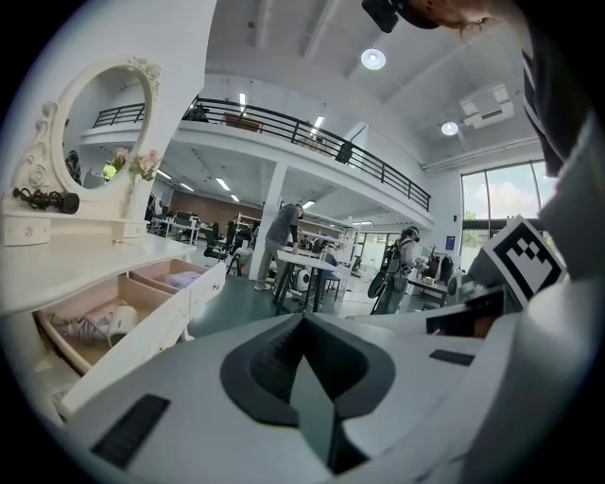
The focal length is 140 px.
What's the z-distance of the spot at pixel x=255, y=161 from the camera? 285.1 centimeters
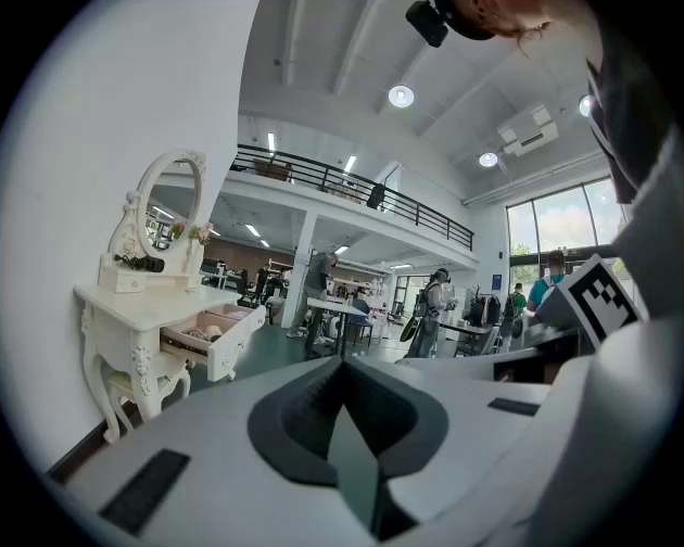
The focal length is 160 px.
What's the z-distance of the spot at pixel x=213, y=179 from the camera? 93.5 centimeters
